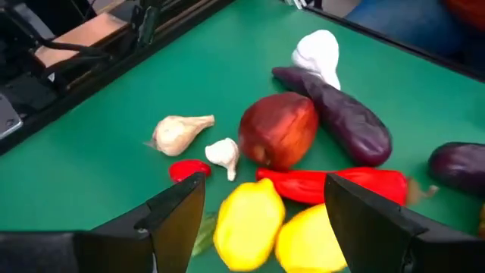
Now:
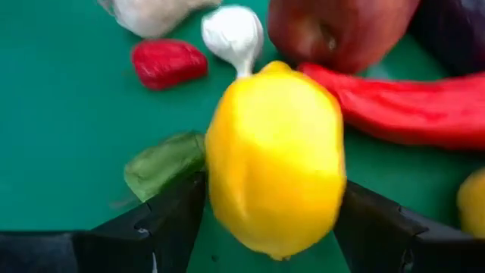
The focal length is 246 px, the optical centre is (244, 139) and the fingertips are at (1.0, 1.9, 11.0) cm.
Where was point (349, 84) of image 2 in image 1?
[281, 177]
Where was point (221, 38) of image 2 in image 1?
[216, 157]
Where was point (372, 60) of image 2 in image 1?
[293, 163]
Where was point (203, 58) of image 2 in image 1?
[208, 167]
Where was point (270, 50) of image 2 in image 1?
[243, 158]
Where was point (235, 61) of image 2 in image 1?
[225, 166]
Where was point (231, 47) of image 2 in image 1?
[222, 161]
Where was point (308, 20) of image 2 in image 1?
[259, 145]
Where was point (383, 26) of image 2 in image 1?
[292, 149]
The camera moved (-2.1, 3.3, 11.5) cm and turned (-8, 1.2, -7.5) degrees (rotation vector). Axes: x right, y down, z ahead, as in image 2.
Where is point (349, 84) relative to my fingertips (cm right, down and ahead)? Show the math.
Same point in image 1: (281, 177)
Lens distortion: small
Corrected for the turn = (281, 177) rotated by (8, -1.2, 7.5) degrees = (272, 146)
Shift in x = 272 - 349 = -77 px
Pixels from centre = 272 - 244 = 28 px
Depth = (focal length × move right - pixels from centre × move ahead) / shift = (246 × (-2.1) - 28 × 11.5) / (-77) = (-516.6 - 322) / (-77) = -838.6 / (-77) = 10.9 cm
Right of the camera = (x - centre x) × depth / focal length = (349 - 244) × 10.9 / 246 = 4.7 cm
Down from the camera = (y - centre y) × depth / focal length = (84 - 139) × 10.9 / 246 = -2.4 cm
From the fingertips = (right, down, depth) - fingertips = (4.7, -2.4, 10.9) - (1.0, 1.9, 11.0) = (3.7, -4.3, -0.1) cm
Between the fingers? no
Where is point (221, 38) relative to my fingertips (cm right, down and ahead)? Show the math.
Same point in image 1: (216, 157)
Lens distortion: small
Corrected for the turn = (216, 157) rotated by (8, -1.2, 7.5) degrees = (211, 119)
Shift in y = 119 - 38 = 81 px
Pixels from centre = 119 - 139 = -20 px
Depth = (focal length × move down - pixels from centre × move ahead) / shift = (246 × 3.3 - (-20) × 11.5) / 81 = (811.8 - (-230)) / 81 = 1041.8 / 81 = 12.9 cm
Right of the camera = (x - centre x) × depth / focal length = (221 - 244) × 12.9 / 246 = -1.2 cm
Down from the camera = (y - centre y) × depth / focal length = (38 - 139) × 12.9 / 246 = -5.3 cm
From the fingertips = (right, down, depth) - fingertips = (-1.2, -5.3, 12.9) - (1.0, 1.9, 11.0) = (-2.2, -7.2, 1.9) cm
Between the fingers? no
